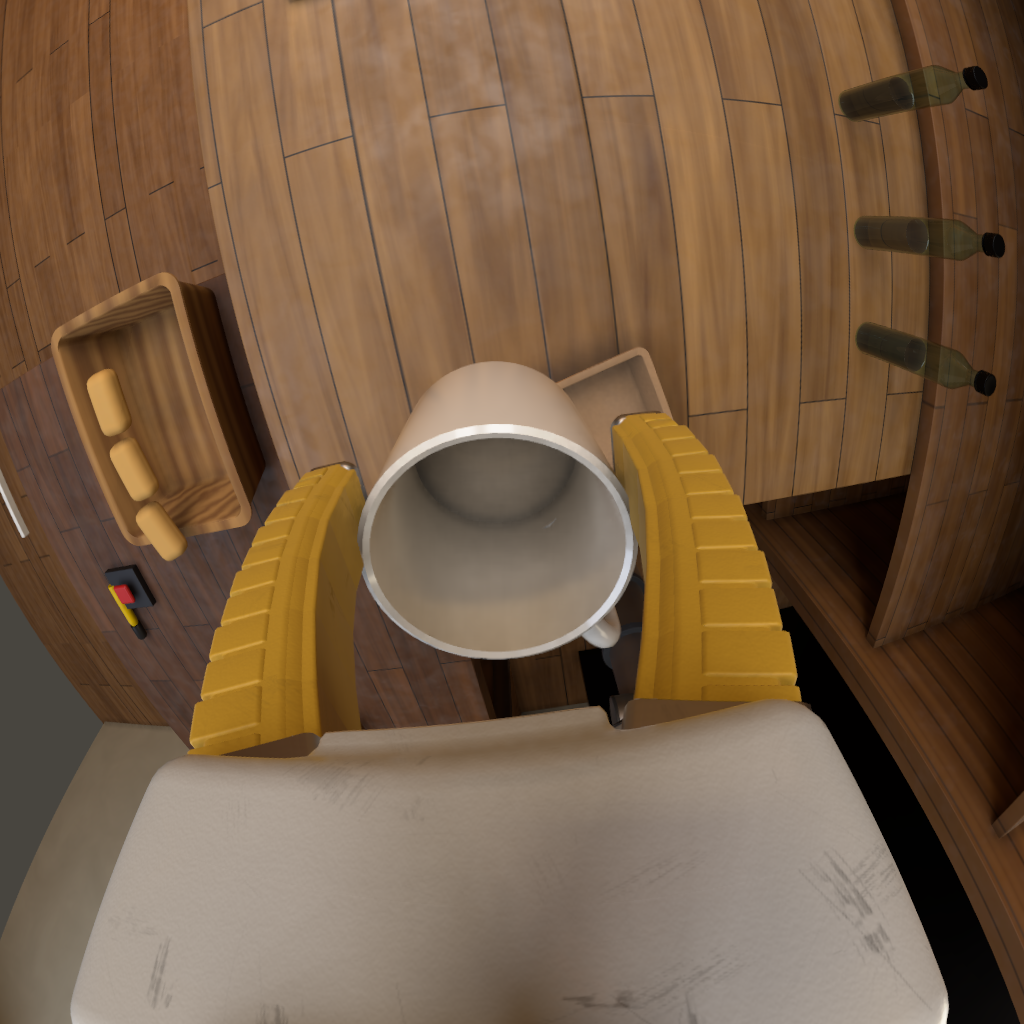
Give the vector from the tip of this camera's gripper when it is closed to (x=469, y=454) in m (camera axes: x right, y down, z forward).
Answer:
(-0.012, -0.016, 0.068)

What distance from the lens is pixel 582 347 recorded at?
528 millimetres

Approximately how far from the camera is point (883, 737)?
0.651 m

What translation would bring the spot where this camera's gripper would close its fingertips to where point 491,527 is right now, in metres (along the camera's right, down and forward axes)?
(-0.002, 0.019, 0.083)

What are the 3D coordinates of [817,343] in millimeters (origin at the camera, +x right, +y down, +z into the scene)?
(382, -211, 525)

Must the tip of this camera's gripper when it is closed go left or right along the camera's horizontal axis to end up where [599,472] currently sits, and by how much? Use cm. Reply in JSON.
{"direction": "right", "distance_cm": 3.3}

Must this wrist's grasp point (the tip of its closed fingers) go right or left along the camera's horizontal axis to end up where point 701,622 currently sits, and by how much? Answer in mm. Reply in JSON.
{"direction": "right", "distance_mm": 38}

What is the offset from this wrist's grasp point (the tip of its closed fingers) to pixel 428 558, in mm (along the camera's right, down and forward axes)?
(-27, 31, 40)

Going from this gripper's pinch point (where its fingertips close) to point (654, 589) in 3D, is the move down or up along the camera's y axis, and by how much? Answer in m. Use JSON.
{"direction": "down", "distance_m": 0.025}

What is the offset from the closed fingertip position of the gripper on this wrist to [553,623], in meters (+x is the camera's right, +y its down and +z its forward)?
(0.024, 0.053, 0.016)

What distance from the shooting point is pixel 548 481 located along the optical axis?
0.245 metres

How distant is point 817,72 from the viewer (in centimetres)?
35.6

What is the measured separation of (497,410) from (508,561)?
9.4 cm

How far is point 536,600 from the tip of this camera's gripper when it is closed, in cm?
5.9

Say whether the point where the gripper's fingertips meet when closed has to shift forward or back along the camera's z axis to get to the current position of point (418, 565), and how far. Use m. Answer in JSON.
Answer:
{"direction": "forward", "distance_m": 0.030}

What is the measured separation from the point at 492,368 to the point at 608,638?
0.119m

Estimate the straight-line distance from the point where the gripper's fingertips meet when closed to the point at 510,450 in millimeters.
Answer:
71

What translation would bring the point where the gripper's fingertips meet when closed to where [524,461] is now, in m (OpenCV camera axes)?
(0.014, -0.013, 0.071)

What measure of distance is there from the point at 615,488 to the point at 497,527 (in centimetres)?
11.3

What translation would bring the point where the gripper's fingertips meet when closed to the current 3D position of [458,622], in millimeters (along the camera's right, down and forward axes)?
(-12, 53, 19)
